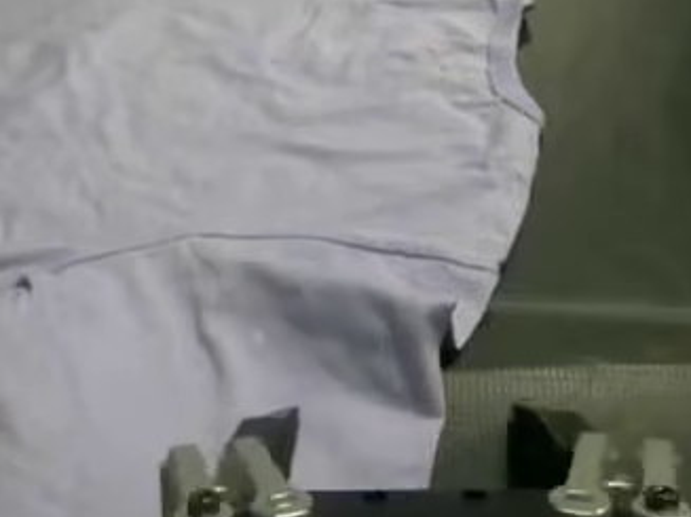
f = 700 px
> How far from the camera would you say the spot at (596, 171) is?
0.314 m
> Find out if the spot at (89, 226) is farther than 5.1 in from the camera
yes
